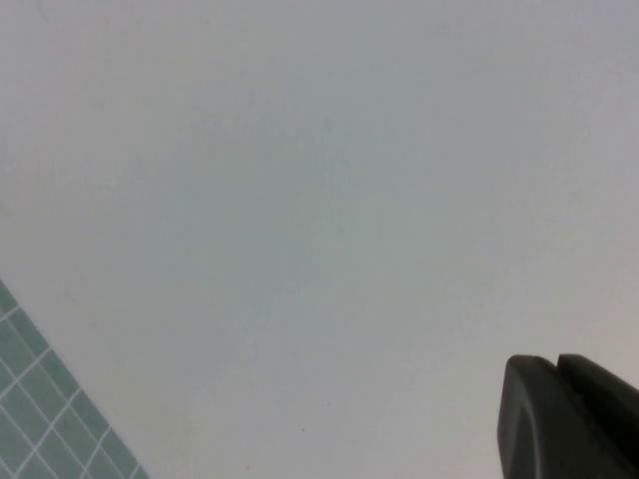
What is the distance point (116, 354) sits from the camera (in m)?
0.61

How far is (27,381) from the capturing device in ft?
1.68

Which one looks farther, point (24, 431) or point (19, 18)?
point (19, 18)

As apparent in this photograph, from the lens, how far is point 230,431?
0.63m

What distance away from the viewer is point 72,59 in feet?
1.75

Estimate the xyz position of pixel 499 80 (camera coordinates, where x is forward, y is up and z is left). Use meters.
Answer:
(0.498, 0.137, -0.145)

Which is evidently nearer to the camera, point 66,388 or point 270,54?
point 270,54

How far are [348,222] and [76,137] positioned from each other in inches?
10.28

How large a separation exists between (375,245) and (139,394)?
0.939ft

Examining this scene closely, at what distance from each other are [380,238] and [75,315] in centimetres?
30.8

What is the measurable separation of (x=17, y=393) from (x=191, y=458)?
8.25 inches

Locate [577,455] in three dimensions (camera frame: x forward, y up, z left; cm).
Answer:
(8.1, -2.7, -3.4)

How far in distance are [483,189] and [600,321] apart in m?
0.17

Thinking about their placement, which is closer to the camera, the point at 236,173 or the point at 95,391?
the point at 236,173

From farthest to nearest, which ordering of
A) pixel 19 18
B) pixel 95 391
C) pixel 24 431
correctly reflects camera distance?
pixel 95 391, pixel 19 18, pixel 24 431

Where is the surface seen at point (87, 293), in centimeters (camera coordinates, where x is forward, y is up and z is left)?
(59.5, -4.5, 22.7)

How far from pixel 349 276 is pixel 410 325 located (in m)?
0.08

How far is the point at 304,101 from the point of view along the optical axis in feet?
1.70

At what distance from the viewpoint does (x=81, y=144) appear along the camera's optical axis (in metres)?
0.56

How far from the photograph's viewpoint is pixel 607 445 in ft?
0.27

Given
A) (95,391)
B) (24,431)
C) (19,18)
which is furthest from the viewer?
(95,391)

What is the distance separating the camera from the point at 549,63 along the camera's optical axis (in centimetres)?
49.1

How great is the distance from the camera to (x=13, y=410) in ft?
1.54
